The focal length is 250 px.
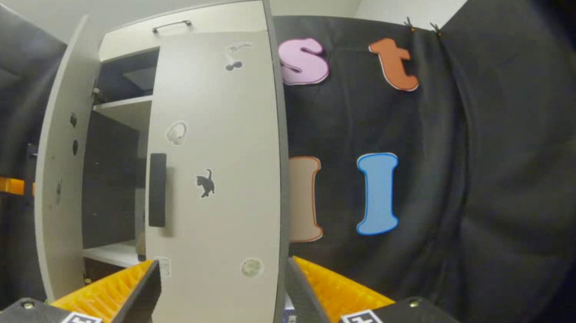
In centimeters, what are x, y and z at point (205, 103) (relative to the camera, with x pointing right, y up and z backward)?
(-16.8, 14.0, -47.6)

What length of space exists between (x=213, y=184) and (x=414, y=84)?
884 millimetres

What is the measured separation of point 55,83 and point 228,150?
463mm

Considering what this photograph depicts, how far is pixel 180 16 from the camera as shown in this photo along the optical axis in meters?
0.527

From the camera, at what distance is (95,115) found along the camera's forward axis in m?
0.508

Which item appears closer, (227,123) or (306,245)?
(227,123)

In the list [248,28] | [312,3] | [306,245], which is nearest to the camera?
[248,28]

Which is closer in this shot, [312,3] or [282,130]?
[282,130]

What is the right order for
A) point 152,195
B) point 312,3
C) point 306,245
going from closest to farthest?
point 152,195 < point 306,245 < point 312,3

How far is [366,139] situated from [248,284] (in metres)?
0.649

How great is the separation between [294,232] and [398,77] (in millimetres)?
768

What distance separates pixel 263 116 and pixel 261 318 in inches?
18.88

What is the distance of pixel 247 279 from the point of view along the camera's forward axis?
43.0 cm

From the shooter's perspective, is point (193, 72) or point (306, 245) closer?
point (193, 72)

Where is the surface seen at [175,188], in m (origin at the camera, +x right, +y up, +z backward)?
(-0.221, -0.062, -0.446)

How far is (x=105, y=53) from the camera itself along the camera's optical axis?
504 millimetres

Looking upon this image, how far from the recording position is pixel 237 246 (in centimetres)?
43.9

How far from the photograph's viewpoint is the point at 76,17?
1127 millimetres

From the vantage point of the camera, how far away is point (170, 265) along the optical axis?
16.50 inches

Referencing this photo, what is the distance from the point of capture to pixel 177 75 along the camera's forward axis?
48.5 centimetres

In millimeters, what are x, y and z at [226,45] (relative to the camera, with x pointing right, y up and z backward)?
(-129, 312, -505)

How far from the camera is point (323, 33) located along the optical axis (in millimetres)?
870

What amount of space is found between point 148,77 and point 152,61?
114 millimetres
